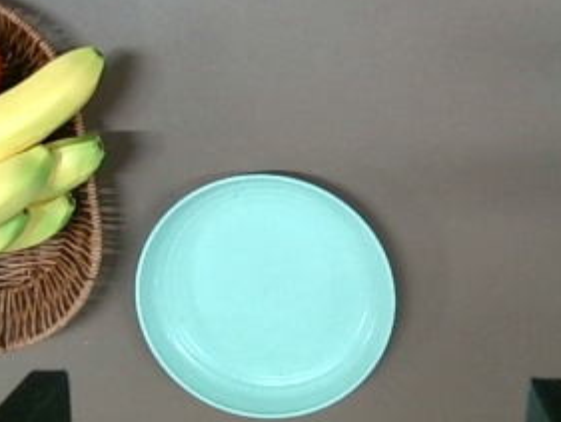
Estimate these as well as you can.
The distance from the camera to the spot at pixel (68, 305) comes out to 619 mm.
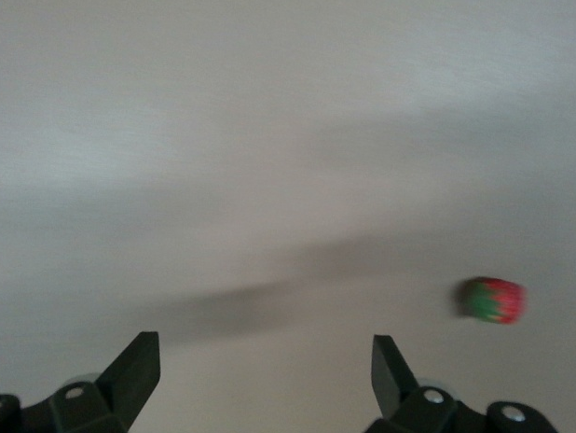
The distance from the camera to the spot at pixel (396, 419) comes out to 90 mm.
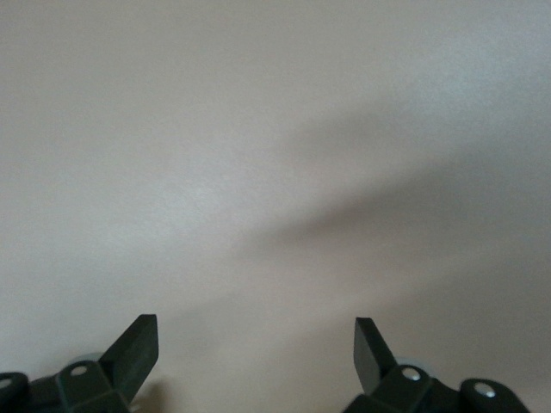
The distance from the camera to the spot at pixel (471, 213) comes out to 293 mm.
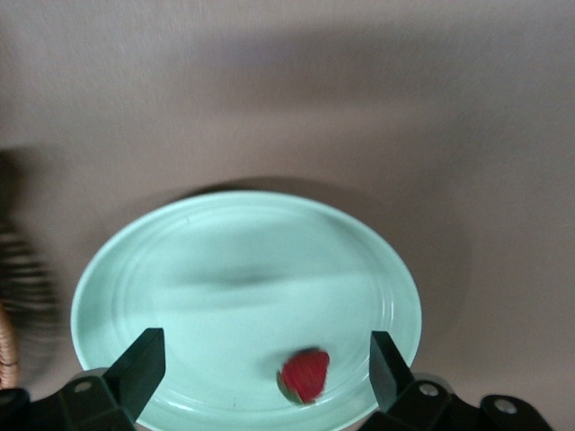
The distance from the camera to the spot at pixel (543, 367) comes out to 262 mm.
